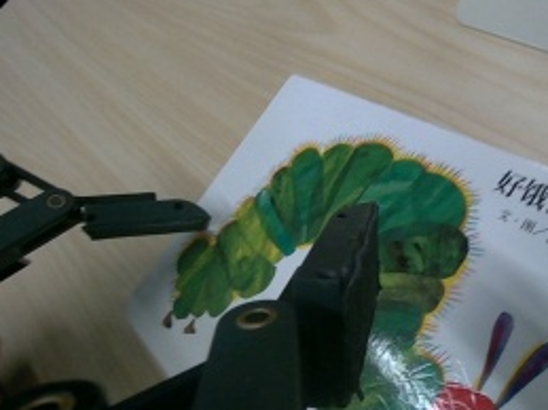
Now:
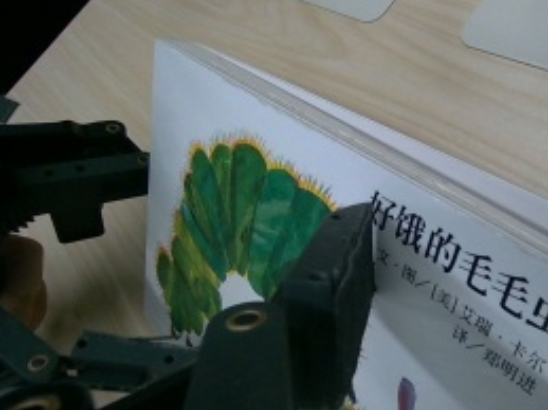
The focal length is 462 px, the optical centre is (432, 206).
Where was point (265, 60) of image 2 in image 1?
[244, 33]
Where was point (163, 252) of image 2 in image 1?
moved
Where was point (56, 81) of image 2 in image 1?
[5, 49]
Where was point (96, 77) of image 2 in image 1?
[53, 46]
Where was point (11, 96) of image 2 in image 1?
out of view
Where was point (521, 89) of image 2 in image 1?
[518, 70]
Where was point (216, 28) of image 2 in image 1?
out of view
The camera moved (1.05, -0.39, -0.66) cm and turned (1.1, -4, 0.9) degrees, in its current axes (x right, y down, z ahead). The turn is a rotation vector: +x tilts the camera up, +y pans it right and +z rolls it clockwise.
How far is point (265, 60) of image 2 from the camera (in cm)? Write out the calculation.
Same point in image 1: (244, 33)
Lens distortion: small
Without the rotation = (244, 33) rotated by (-1.1, 4, -0.9) degrees = (279, 50)
Parallax in x = 279 - 265 = 14 px
Pixels from centre = 279 - 432 = -153 px
Depth = (focal length · move right - pixels from centre · move ahead) / parallax = (462 · 1.05 - (-153) · (-0.66)) / 14 = (485.1 - 100.98) / 14 = 384.12 / 14 = 27.4 cm
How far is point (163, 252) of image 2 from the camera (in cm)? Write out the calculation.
Same point in image 1: it moved, so can't triangulate
Depth by eye ≈ 20.0 cm
